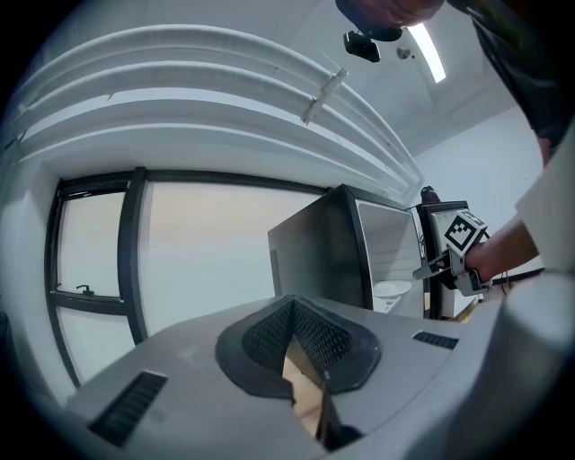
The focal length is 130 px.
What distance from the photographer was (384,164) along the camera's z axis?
4.631 ft

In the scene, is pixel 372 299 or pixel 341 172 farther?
pixel 341 172

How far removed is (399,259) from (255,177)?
1.070 meters

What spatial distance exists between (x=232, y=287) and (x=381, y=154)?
184.9cm

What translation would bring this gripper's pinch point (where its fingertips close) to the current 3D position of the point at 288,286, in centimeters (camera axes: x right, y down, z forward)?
(-1.2, 10.1, 24.0)

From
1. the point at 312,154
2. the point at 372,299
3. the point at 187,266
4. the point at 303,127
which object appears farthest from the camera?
the point at 312,154

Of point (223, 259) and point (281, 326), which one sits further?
point (223, 259)

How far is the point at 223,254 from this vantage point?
0.824m

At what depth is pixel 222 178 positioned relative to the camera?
0.910m

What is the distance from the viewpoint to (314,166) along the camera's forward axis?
1044mm

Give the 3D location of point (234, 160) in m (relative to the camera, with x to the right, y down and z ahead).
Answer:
(-0.376, -0.468, 0.830)

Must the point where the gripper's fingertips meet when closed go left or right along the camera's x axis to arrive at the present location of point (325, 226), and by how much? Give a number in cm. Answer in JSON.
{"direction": "right", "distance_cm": 5.3}

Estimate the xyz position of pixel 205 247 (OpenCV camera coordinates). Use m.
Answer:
(-0.542, 0.119, 0.783)

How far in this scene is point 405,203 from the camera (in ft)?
7.092

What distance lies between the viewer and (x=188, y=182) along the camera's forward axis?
32.01 inches

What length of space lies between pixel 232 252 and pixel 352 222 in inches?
32.99

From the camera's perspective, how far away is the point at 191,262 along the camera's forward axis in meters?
0.719

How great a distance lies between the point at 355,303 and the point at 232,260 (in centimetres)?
82.6

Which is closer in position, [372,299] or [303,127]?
[372,299]

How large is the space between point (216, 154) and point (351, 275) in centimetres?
95.5

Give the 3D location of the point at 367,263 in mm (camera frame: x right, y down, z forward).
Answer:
(113, 51, 179)

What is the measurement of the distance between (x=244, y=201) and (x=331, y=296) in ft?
3.072

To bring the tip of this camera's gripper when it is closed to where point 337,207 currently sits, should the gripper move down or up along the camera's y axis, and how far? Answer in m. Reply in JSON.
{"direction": "up", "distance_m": 0.088}

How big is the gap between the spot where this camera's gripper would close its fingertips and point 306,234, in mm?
172

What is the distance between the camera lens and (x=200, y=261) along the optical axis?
0.747 metres

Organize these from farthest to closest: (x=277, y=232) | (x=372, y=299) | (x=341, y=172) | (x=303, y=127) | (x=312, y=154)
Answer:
(x=341, y=172), (x=312, y=154), (x=303, y=127), (x=277, y=232), (x=372, y=299)

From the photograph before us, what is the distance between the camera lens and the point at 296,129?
88.7cm
